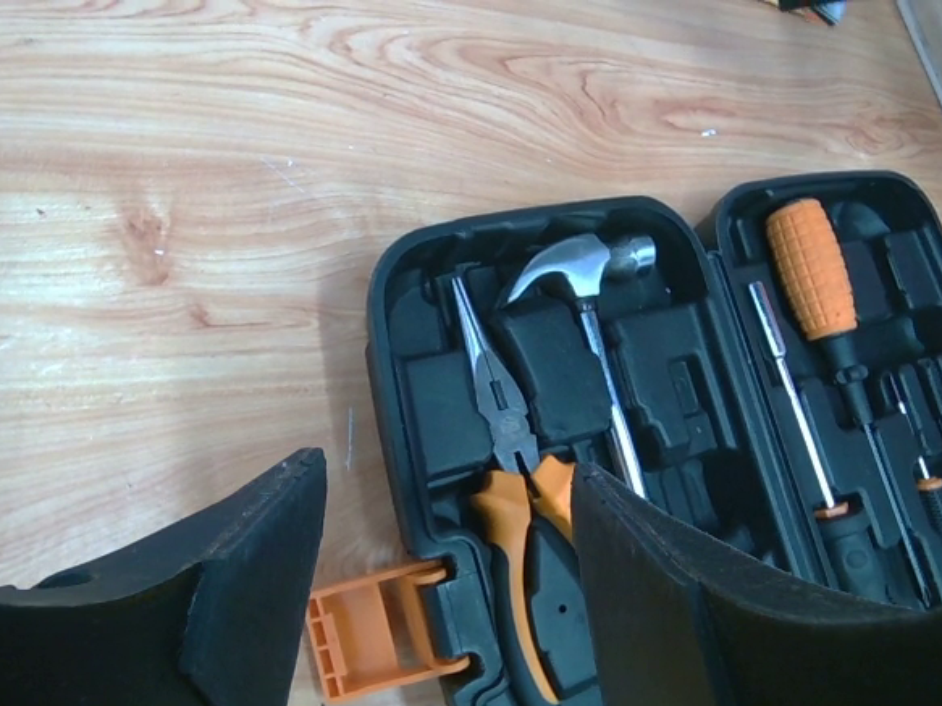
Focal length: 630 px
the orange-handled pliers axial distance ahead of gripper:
34 mm.
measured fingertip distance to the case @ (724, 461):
152 mm.
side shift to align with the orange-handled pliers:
Right 26 mm.
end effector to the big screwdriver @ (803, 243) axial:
153 mm.
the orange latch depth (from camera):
209 mm.
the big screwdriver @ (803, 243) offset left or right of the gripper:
Right 156 mm.
